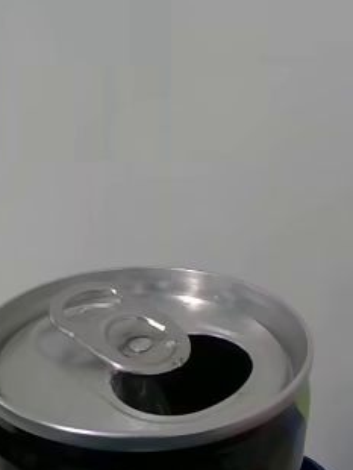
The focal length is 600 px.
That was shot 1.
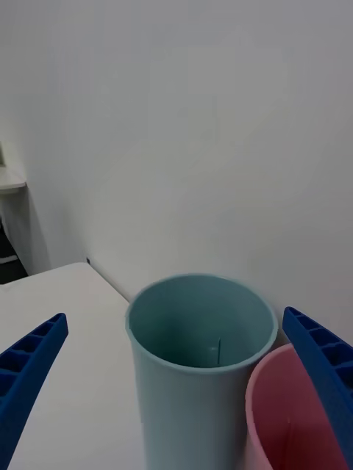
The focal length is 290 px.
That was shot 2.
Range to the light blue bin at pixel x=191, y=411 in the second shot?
About 271 mm.
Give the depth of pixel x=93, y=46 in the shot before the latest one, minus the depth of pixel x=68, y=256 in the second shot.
-863 mm.
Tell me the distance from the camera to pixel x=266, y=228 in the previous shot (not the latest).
About 199 mm.
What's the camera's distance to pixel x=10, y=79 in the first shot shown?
About 266 mm.
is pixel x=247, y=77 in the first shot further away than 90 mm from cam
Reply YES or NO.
YES.
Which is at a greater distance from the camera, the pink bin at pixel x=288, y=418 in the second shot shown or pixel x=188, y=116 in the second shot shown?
Pixel x=188, y=116 in the second shot shown.
